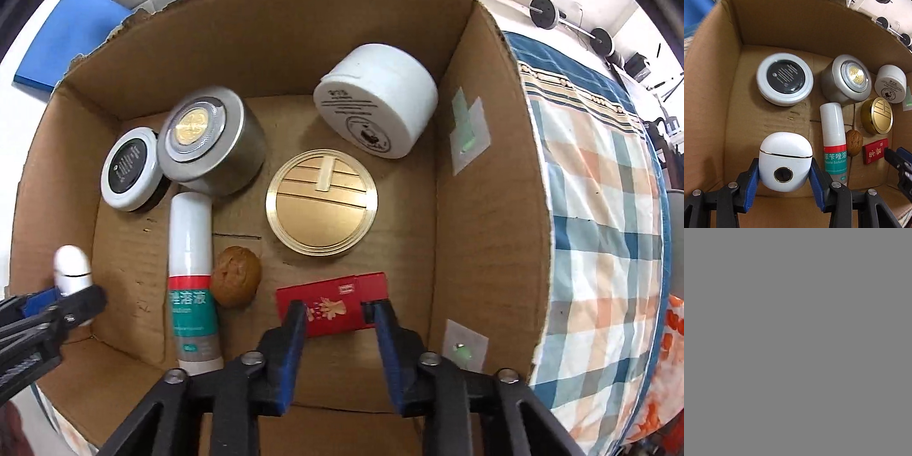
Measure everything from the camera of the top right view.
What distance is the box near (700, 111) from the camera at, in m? 0.092
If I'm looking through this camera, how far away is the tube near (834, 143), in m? 0.145
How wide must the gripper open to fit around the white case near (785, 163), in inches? 1.8
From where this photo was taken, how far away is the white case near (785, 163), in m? 0.099
